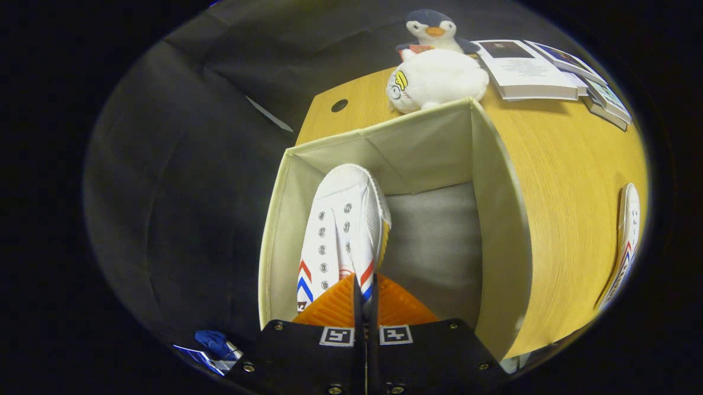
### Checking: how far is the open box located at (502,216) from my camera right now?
Its depth is about 4.4 in.

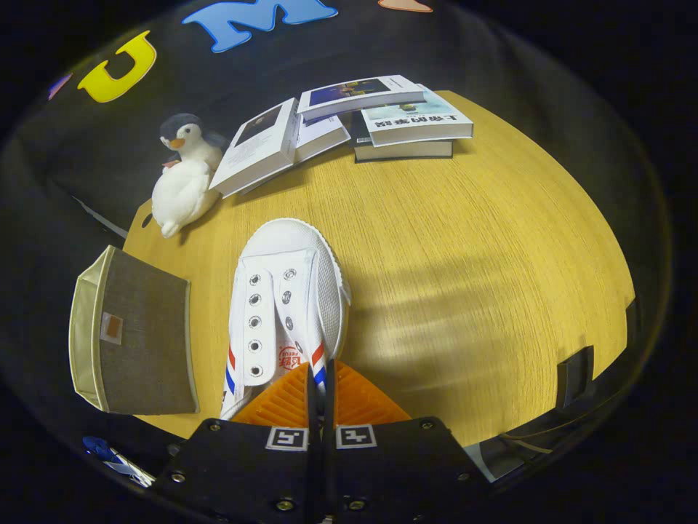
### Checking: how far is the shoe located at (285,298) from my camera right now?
Its depth is about 5.7 in.

